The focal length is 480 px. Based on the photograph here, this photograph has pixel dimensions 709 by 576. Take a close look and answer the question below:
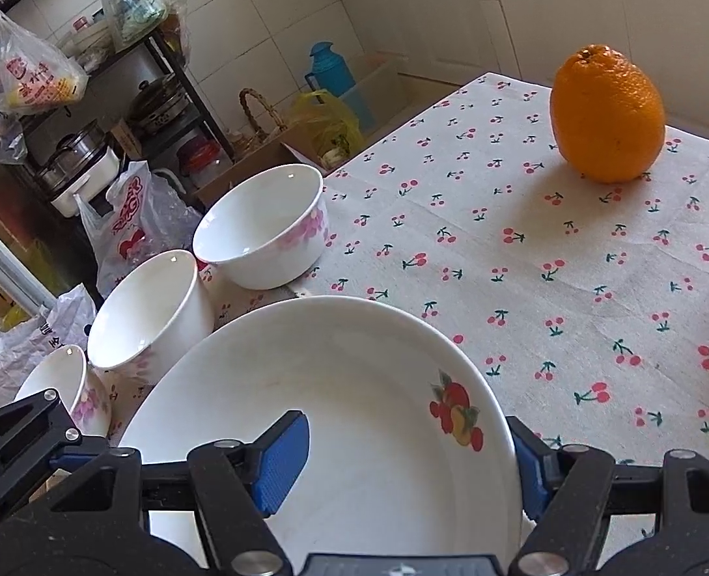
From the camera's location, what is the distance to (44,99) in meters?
1.032

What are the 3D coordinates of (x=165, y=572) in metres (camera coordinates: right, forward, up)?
(-0.026, 0.052, -0.036)

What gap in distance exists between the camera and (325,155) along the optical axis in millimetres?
1352

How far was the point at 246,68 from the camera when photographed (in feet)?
5.457

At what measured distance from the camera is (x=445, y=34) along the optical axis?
135.2cm

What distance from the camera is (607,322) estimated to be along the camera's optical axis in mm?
233

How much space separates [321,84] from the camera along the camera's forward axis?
163.2 cm

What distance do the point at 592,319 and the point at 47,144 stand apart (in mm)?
1786

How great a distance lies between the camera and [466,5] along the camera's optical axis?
117.2cm

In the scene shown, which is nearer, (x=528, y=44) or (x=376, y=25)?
(x=528, y=44)

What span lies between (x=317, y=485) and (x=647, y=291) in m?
0.202

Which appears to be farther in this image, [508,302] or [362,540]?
[508,302]

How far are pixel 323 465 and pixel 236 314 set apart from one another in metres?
0.230

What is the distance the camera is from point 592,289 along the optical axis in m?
0.250

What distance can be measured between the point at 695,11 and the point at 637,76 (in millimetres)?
694

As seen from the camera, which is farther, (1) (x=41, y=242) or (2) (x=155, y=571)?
(1) (x=41, y=242)

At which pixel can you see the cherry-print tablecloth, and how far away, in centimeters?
(614, 321), 23.1 centimeters

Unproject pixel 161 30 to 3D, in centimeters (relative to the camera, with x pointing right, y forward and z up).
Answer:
(-56.4, 117.0, 73.3)
